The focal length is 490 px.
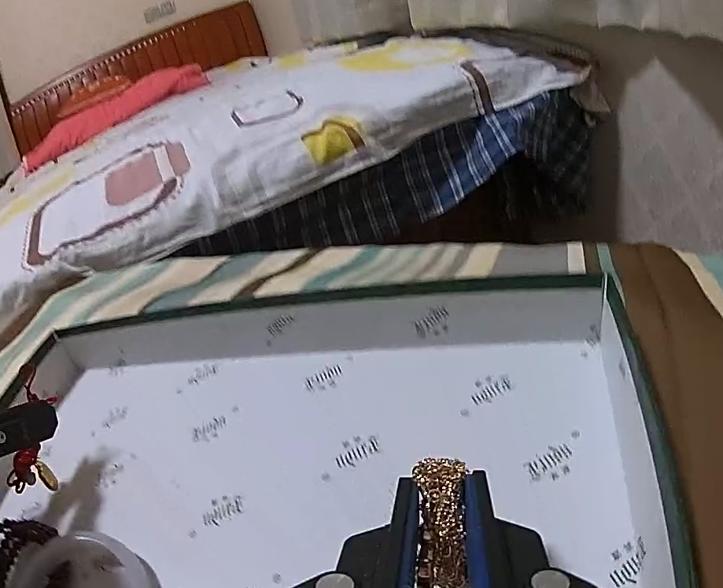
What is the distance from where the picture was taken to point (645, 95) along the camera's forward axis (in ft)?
2.08

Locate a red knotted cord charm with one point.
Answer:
(28, 465)

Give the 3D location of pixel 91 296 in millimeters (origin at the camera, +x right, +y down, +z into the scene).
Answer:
(-259, -8, 412)

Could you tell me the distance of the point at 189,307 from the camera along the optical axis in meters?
0.24

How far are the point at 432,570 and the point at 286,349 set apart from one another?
0.15 meters

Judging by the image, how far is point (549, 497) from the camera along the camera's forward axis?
141 mm

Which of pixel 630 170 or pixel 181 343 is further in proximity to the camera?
pixel 630 170

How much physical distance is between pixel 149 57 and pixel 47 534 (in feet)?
8.50

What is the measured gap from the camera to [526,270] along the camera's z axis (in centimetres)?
27.3

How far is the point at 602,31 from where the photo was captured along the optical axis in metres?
0.64

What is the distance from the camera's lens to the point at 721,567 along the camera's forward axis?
97 mm

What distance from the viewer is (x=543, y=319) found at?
19.6 cm

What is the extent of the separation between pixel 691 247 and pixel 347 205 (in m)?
0.57

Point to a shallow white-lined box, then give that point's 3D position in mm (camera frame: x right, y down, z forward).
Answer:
(326, 316), at (-16, 10, 222)

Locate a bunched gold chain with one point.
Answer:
(444,520)

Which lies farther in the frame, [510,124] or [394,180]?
[394,180]

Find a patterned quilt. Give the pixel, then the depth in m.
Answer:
[201,165], 0.630 m

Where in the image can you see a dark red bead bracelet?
(0, 559)

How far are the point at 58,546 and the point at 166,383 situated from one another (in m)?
0.11

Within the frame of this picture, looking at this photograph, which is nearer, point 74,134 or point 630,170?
point 630,170

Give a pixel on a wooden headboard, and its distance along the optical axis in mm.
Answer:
(176, 44), 2181 mm

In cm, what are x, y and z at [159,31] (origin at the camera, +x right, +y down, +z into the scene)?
(-110.8, -141.3, 213.1)

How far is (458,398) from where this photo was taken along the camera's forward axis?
0.19 metres
